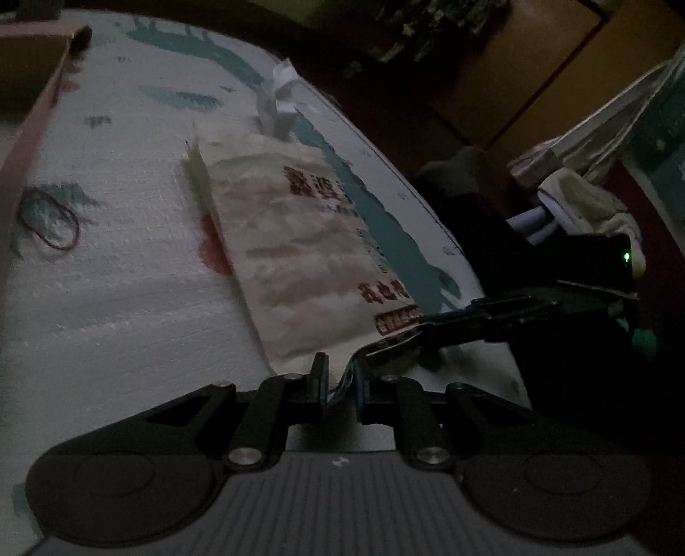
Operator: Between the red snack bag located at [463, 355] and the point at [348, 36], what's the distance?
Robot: not found
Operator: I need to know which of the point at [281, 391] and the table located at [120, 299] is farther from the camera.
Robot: the table located at [120, 299]
